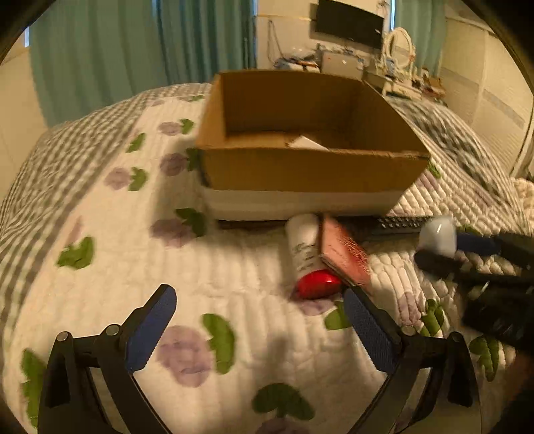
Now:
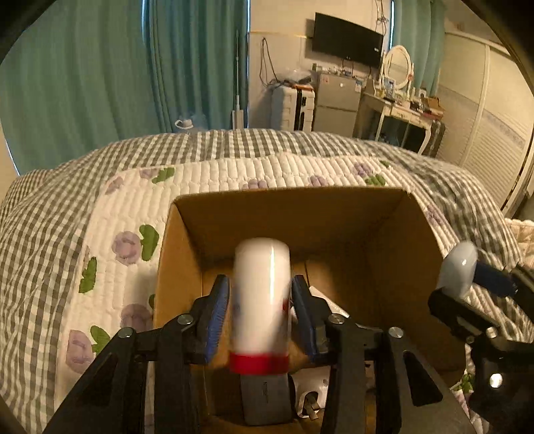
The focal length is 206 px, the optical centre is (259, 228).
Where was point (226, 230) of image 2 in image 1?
[246, 97]
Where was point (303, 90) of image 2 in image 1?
[308, 66]
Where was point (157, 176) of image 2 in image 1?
[191, 99]
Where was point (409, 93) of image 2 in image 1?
[411, 72]
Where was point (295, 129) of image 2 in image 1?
hidden
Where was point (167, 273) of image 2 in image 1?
[214, 91]
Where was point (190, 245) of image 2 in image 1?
[222, 105]
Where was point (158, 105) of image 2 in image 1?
[171, 82]
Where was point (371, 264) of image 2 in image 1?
[351, 140]
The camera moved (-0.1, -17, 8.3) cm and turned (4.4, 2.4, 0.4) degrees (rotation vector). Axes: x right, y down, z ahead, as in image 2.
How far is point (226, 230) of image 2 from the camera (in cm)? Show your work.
Same point in image 1: (246, 97)
Lens distortion: too large to triangulate
Depth ≈ 18.2 cm
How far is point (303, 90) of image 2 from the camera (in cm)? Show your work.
Same point in image 1: (308, 66)
Lens distortion: too large to triangulate
Depth ≈ 127.6 cm
